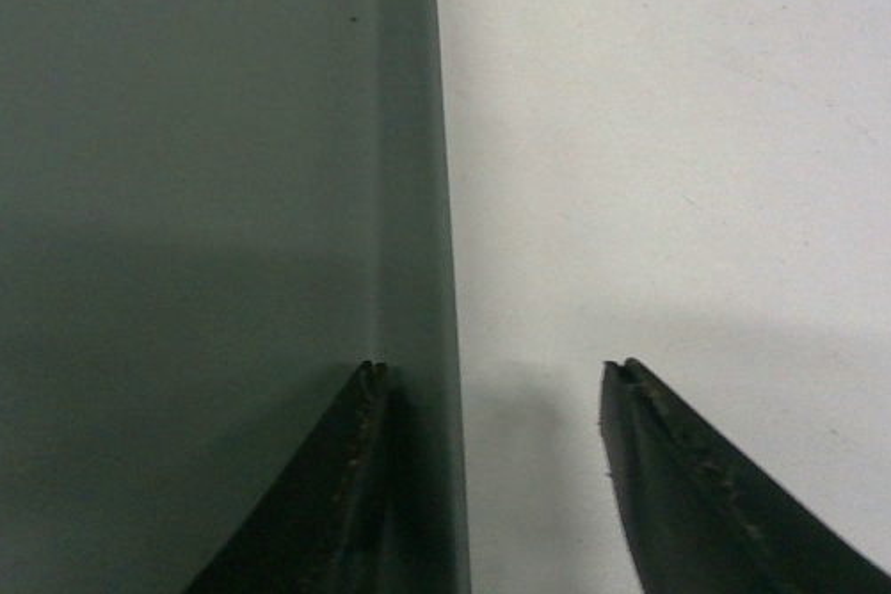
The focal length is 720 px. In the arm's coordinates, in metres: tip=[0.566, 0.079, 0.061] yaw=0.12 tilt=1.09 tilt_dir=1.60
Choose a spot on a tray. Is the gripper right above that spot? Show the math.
Tray: at (146, 200)
Going straight down, the gripper lands at: (477, 398)
Gap right in the image ≈ -0.052 m
Gap up in the image ≈ 0.025 m
Image right, in the arm's axes = (cos(yaw), sin(yaw)) = (cos(0.12), sin(0.12)) = (0.993, 0.120)
Image up, in the arm's axes = (-sin(yaw), cos(yaw)) = (-0.120, 0.993)
Move = gap right * image right + gap up * image up = -0.052 * (0.993, 0.120) + 0.025 * (-0.120, 0.993) = (-0.055, 0.019) m
New position = tip + move = (0.566, 0.079) + (-0.055, 0.019) = (0.511, 0.098) m
Distance to move = sqrt((-0.055)^2 + 0.019^2) = 0.058 m
Lined up (within 0.02 m)? 0.058 >= 0.02, so no
